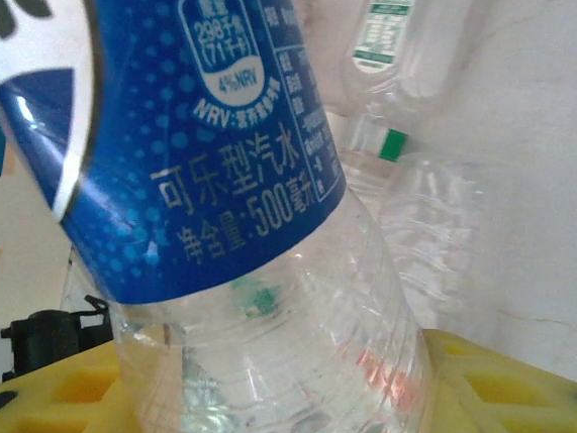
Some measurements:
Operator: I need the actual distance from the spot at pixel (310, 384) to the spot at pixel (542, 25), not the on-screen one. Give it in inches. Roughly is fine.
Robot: Just about 10 in.
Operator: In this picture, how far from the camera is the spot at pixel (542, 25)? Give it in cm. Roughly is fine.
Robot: About 21 cm from the camera.
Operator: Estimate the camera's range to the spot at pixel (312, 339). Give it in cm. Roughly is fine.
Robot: Looks like 6 cm.
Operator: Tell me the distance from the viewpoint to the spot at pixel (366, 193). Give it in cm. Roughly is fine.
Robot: I'd estimate 29 cm.
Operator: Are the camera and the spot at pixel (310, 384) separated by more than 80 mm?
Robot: no
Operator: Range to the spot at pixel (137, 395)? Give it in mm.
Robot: Somewhere near 63 mm.
